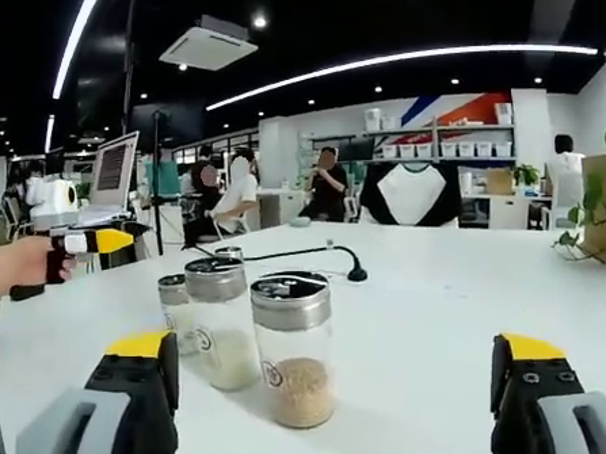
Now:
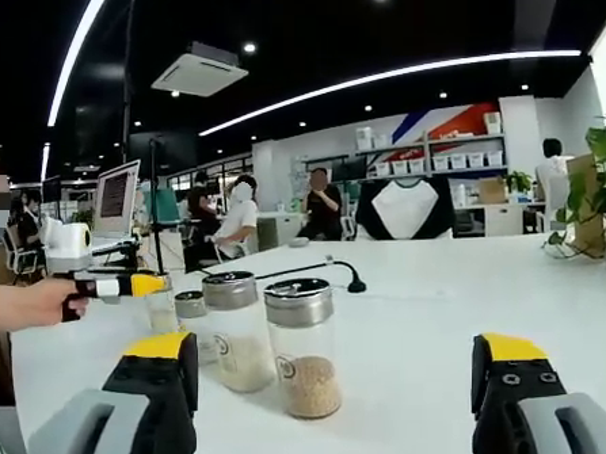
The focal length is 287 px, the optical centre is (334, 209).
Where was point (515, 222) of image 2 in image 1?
[520, 216]
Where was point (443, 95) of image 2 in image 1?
[455, 81]
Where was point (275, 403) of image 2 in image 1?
[262, 406]
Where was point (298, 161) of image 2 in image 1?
[305, 139]
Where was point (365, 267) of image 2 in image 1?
[367, 254]
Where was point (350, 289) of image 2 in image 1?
[350, 277]
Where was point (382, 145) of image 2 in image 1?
[391, 128]
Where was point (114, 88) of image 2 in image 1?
[119, 60]
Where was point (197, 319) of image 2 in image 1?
[181, 306]
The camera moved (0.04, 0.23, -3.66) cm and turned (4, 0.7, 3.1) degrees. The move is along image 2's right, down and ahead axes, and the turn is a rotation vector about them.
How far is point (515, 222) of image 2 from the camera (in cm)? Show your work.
Match in image 1: (520, 216)
Lens distortion: too large to triangulate
Depth ~ 235.1 cm
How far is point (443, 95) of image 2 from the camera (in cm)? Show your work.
Match in image 1: (455, 81)
Lens distortion: too large to triangulate
Depth ~ 470.4 cm
